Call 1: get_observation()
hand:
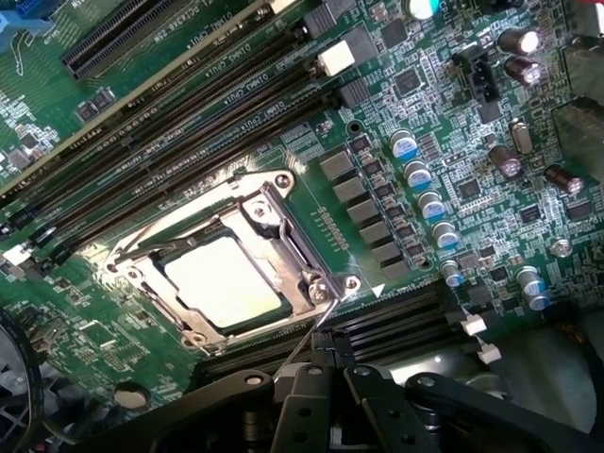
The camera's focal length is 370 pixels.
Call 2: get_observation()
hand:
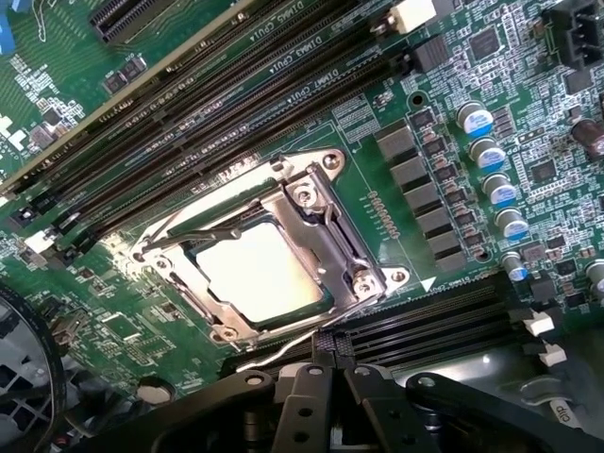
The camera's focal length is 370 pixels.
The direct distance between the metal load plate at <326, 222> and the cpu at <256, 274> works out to 0.036 metres.
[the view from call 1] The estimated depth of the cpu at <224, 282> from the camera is 0.159 metres.
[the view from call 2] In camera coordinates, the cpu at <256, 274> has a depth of 0.147 metres.
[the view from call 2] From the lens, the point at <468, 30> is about 0.099 metres away.
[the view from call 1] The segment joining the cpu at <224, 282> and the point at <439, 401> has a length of 0.097 metres.
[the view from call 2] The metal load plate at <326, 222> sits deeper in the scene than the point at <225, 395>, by 0.040 metres.
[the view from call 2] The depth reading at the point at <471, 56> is 0.103 metres.
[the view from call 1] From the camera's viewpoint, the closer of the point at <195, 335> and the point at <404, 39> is the point at <404, 39>.
